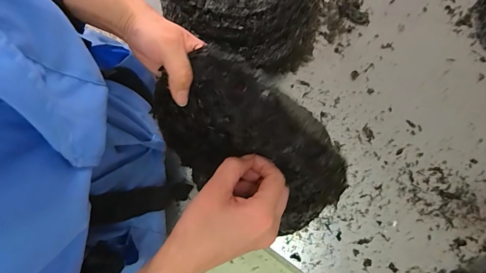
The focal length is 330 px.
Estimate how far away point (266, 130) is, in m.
0.299
